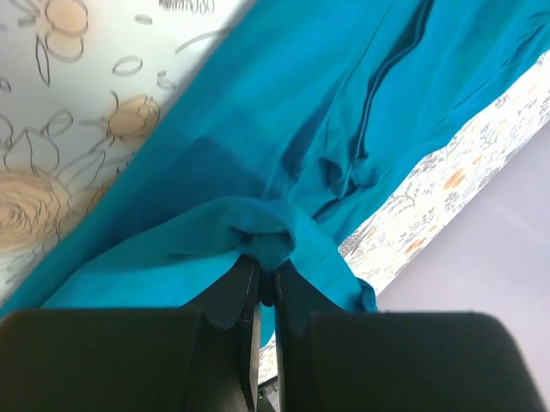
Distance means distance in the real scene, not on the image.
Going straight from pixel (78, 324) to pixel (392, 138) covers 24cm.
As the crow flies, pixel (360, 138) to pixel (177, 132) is 11cm.
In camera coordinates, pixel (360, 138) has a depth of 19cm.
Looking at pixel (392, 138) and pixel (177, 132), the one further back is pixel (392, 138).
